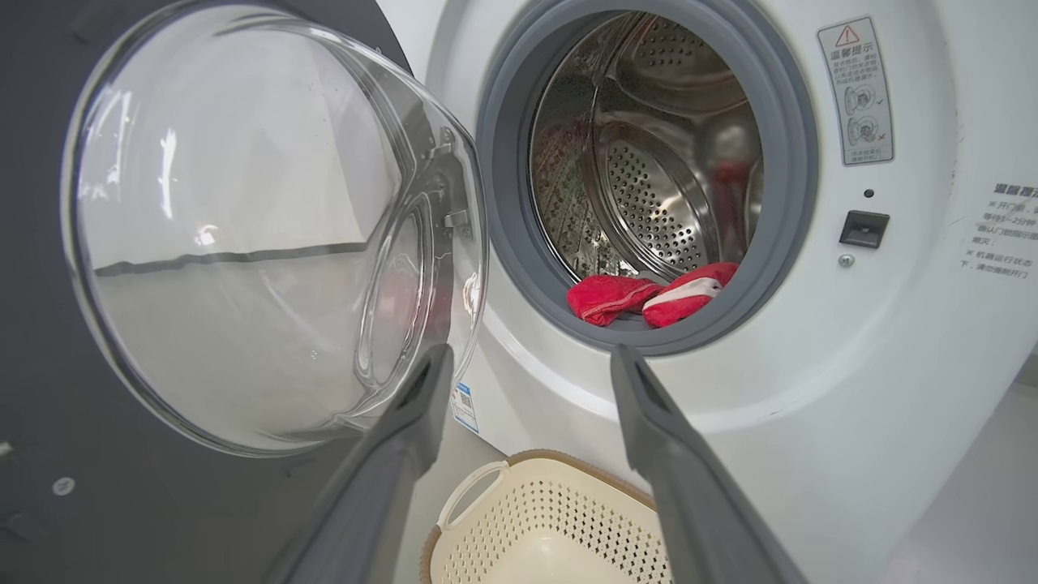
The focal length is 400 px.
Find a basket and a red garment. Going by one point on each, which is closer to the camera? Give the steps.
Basket: at (560, 524), depth ≈ 53.1 cm
Red garment: at (679, 301), depth ≈ 38.7 cm
Compare the depths: 38.7 < 53.1
Answer: red garment
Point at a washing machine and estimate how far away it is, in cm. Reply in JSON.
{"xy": [783, 136], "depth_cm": 25.1}
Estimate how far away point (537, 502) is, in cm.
52.5
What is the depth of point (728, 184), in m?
0.61
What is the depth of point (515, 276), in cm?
48.7
